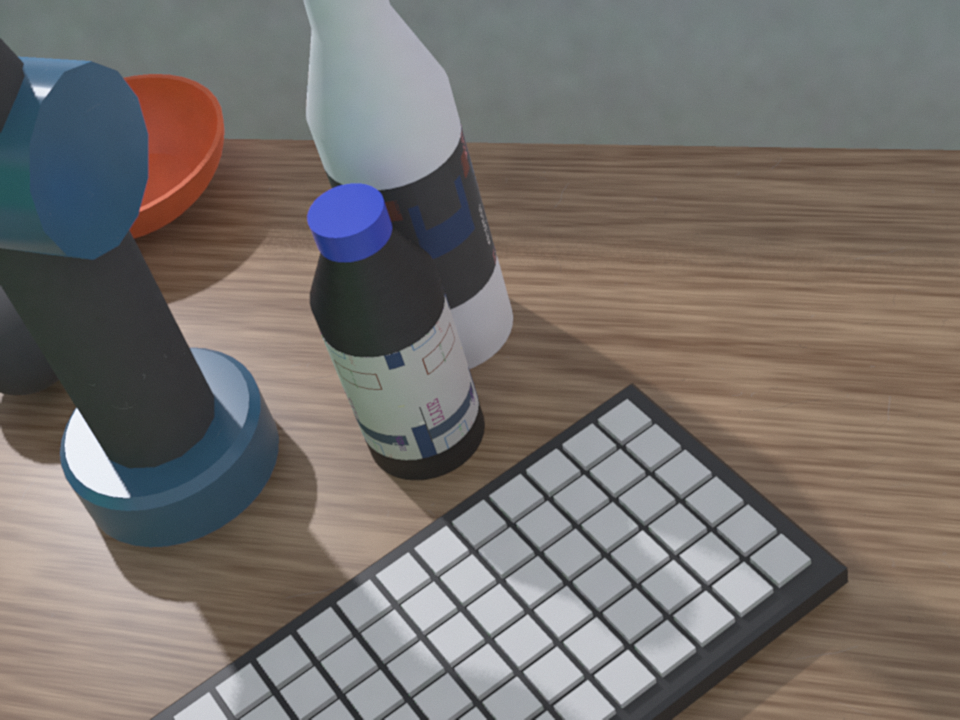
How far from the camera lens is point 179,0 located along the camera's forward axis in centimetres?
97.0

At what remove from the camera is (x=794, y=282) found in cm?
69.7

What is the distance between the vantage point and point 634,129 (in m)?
0.955

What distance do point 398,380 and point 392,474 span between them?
67 millimetres

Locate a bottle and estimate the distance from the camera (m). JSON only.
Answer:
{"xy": [391, 338], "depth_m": 0.599}

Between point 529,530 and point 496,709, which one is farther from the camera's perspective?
point 529,530

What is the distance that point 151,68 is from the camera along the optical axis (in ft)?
3.357

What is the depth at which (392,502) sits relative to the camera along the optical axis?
2.165ft

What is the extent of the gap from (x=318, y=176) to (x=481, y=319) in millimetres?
176

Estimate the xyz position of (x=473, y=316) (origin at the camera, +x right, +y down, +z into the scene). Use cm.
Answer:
(-0.3, -1.9, 68.3)

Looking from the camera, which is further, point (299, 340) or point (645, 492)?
point (299, 340)

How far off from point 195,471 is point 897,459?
29.1 centimetres

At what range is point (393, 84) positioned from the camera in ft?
1.949

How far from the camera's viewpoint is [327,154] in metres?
0.618

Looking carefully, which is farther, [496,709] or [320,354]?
[320,354]

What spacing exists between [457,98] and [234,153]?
18.3 cm

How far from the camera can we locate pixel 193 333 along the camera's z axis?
756mm

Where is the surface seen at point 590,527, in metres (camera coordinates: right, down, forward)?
(0.044, 0.067, 0.609)
